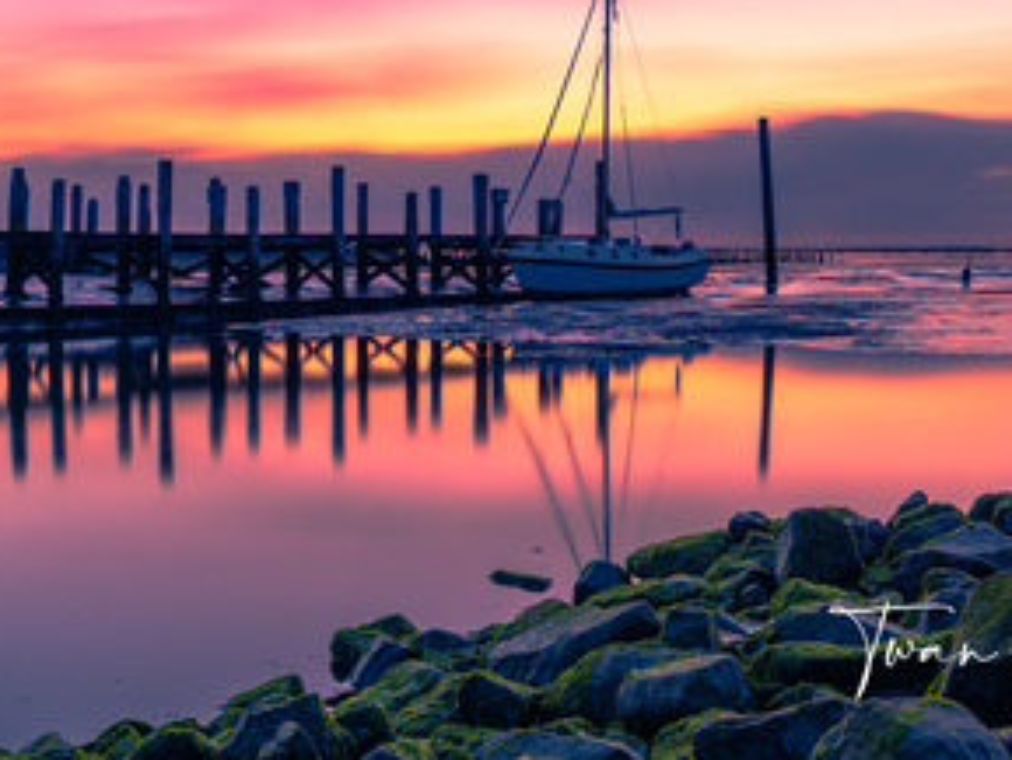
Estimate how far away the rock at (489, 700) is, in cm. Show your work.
Endpoints: (454, 700), (534, 700)
Actual size ≈ 37.6 cm
Apparent size = 534 - 454 = 80 px
Focal length ≈ 1210 px
Depth = focal length * actual size / apparent size = 1210 * 37.6 / 80 = 568.7 cm
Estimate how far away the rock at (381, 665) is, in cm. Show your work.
Endpoints: (349, 684), (406, 644)
Actual size ≈ 39.3 cm
Apparent size = sqrt((406 - 349)^2 + (684 - 644)^2) = 70 px
Depth = focal length * actual size / apparent size = 1210 * 39.3 / 70 = 679.3 cm
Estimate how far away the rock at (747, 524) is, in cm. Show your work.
Endpoints: (726, 531), (773, 519)
Actual size ≈ 37.1 cm
Apparent size = sqrt((773 - 726)^2 + (531 - 519)^2) = 49 px
Depth = focal length * actual size / apparent size = 1210 * 37.1 / 49 = 916.1 cm
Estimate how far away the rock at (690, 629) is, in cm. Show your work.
Endpoints: (662, 630), (718, 630)
Actual size ≈ 29.3 cm
Apparent size = 718 - 662 = 56 px
Depth = focal length * actual size / apparent size = 1210 * 29.3 / 56 = 633.1 cm
